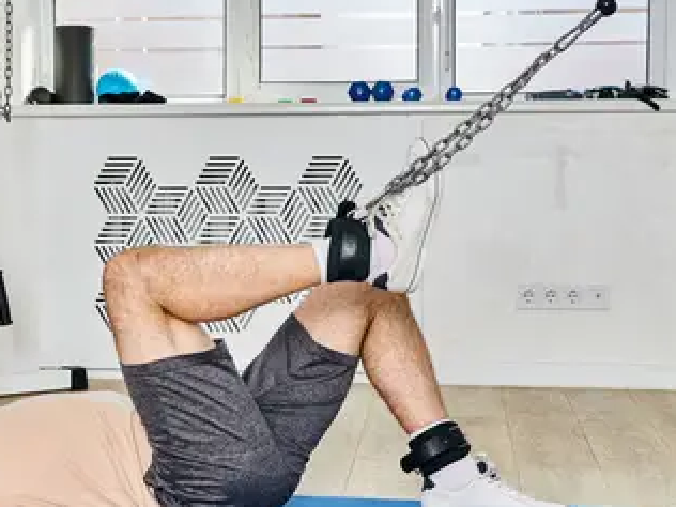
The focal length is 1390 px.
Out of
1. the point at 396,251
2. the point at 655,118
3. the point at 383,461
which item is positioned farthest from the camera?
the point at 655,118

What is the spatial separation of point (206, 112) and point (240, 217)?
13.4 inches

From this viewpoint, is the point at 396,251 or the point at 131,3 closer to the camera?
the point at 396,251

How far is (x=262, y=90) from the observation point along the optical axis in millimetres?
4661

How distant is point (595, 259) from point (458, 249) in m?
0.40

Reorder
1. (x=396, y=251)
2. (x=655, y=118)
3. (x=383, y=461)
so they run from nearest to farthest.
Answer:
(x=396, y=251), (x=383, y=461), (x=655, y=118)

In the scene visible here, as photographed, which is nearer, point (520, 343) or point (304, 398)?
point (304, 398)

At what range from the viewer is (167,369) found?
82.5 inches

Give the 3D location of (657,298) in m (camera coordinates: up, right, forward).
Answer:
(-0.13, 0.94, 4.19)

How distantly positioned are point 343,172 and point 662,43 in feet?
3.78

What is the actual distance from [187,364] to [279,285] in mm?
186

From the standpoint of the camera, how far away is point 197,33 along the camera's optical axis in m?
4.68

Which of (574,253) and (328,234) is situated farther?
(574,253)

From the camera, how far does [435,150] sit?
213 cm

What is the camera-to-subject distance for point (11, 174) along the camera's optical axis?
14.1 ft

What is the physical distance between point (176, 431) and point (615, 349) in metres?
2.35

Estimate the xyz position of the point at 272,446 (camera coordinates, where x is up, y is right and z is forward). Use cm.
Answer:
(-30, -10, 216)

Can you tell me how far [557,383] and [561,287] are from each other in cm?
29

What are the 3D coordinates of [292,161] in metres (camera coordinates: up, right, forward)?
(0.28, -0.14, 4.24)

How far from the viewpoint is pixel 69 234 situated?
4.31 metres

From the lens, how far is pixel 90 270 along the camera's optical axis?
432 cm

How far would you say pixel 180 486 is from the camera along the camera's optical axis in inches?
85.7

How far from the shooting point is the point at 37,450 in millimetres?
2175
